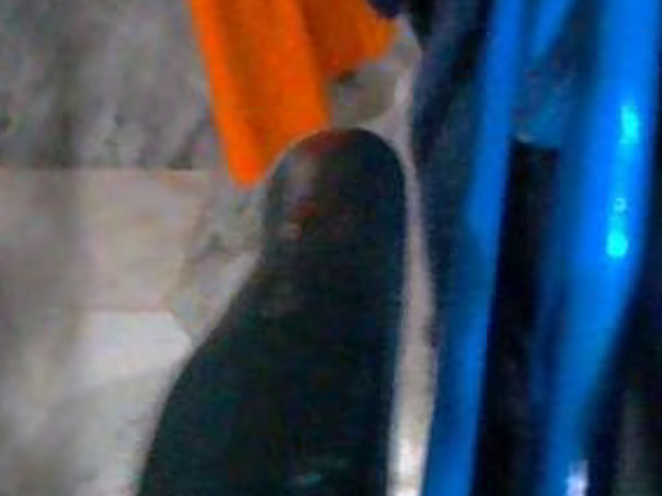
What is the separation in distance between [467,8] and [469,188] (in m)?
0.025

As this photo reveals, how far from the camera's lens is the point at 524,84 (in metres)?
0.089

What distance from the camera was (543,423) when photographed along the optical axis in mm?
75

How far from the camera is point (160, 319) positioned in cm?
105.3

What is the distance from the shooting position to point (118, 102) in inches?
50.08

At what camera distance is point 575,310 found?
2.87 inches

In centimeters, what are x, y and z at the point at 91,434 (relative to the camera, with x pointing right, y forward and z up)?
(-23.4, 98.5, -18.2)

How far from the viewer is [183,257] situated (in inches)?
43.23

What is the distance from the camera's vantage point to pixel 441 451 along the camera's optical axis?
96mm

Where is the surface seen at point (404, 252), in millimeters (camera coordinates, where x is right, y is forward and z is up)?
(6, 80, 0)

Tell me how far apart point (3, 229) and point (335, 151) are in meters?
1.145

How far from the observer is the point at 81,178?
3.932 ft

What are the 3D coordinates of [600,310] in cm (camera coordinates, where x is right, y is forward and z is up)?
(2.1, 7.2, -0.5)

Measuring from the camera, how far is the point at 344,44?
3.373ft
